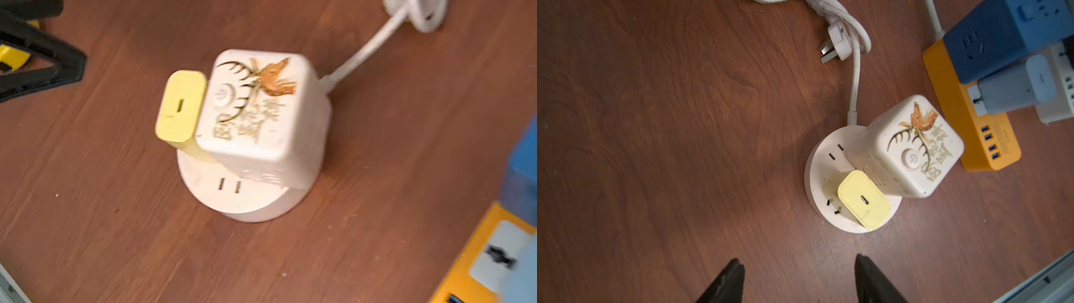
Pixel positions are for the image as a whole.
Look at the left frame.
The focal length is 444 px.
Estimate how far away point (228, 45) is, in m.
0.349
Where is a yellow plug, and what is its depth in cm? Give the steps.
Location: (181, 106)
Edges: (178, 71), (184, 150)
Apparent size = √((184 − 178)² + (150 − 71)²) = 79 px
Real size ≈ 4.6 cm
Distance = focal length × real size / apparent size = 444 × 4.6 / 79 = 25.9 cm
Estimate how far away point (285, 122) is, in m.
0.229
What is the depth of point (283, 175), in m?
0.251
